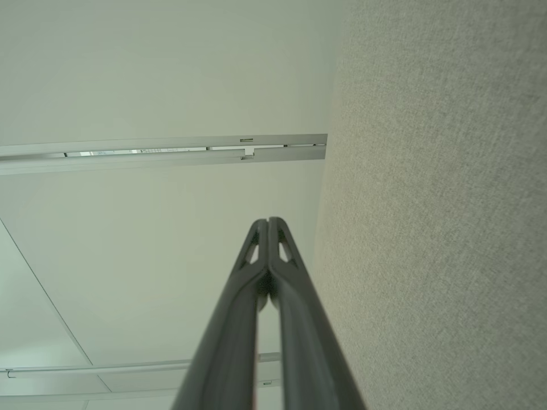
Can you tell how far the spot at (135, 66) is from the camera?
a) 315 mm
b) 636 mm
b

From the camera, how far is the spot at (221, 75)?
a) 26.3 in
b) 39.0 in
a

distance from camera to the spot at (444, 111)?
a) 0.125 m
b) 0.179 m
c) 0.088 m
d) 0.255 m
b

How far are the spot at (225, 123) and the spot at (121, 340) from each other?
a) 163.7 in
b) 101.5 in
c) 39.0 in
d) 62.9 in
c

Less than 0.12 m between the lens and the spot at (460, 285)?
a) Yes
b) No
b

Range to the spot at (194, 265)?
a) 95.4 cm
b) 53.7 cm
a

